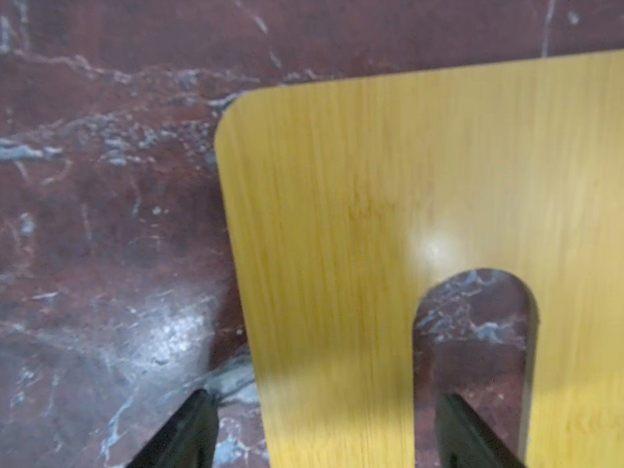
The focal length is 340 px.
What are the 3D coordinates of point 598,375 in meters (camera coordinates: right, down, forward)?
(0.090, 0.041, 0.105)

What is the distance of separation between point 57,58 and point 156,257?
0.156 feet

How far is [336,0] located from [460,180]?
0.162 ft

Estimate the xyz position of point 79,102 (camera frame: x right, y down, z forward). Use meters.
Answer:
(-0.053, -0.028, 0.078)

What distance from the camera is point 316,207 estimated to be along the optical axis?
0.085 m

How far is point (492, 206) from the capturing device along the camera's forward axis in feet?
0.284

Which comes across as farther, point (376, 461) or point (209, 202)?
point (376, 461)

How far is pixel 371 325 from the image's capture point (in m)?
0.095

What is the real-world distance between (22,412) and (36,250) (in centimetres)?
5.0

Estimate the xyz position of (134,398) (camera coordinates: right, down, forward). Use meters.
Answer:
(-0.052, 0.045, 0.104)

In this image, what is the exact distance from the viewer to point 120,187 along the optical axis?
0.278 ft

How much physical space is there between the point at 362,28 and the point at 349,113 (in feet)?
0.059

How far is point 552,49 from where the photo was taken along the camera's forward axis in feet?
0.253

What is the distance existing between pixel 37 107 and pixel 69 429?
0.286 feet

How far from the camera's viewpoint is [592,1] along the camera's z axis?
0.074 metres

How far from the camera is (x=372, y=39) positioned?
0.076 m

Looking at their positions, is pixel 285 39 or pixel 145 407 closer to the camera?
pixel 285 39

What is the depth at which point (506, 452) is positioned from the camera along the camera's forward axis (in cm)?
7.2

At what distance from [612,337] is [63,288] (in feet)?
0.520

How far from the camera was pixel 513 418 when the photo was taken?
11.1 centimetres
